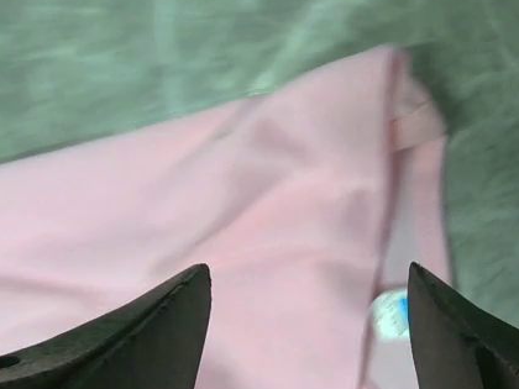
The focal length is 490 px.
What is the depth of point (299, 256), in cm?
23.9
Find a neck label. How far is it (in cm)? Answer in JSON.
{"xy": [389, 313], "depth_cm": 23.6}
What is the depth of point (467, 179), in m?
0.214
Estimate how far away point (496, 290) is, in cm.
22.4
